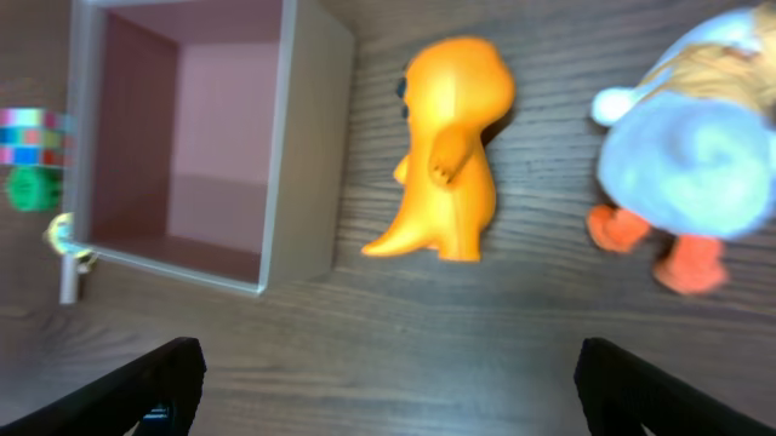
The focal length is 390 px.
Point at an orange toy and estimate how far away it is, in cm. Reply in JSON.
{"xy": [458, 96], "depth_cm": 22.3}
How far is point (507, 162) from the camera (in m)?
0.27
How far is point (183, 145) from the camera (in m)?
0.38
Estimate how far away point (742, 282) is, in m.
0.23
